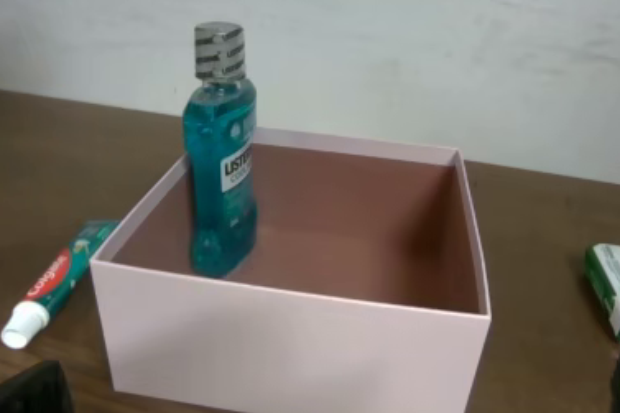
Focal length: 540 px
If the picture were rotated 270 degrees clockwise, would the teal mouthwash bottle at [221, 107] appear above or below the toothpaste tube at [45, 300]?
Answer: above
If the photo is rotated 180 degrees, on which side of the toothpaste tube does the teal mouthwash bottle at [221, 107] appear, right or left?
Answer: left
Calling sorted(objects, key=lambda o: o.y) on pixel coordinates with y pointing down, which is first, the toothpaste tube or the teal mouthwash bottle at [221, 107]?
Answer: the teal mouthwash bottle
